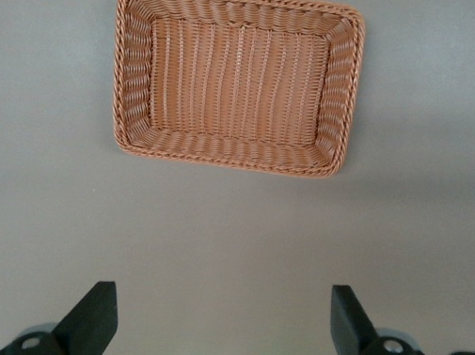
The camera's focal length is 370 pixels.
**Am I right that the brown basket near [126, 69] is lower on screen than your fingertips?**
No.

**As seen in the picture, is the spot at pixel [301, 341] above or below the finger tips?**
In the picture, the spot at pixel [301, 341] is below the finger tips.

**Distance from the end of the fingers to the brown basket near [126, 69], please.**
Distance is 449 mm.

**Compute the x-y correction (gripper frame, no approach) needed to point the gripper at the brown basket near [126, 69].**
Move 166 mm to the left and 173 mm up.

